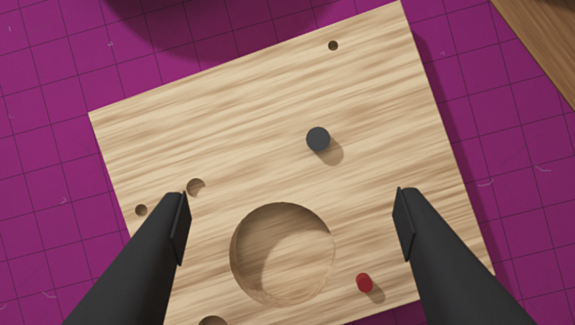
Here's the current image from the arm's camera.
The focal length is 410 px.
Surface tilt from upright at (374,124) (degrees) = 90
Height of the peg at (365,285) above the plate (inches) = 0.3
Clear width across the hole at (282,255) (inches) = 1.9
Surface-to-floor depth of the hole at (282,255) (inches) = 0.7
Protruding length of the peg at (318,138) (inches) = 0.3
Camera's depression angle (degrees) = 87
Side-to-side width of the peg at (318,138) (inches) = 0.4
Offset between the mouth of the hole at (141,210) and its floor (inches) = 0.2
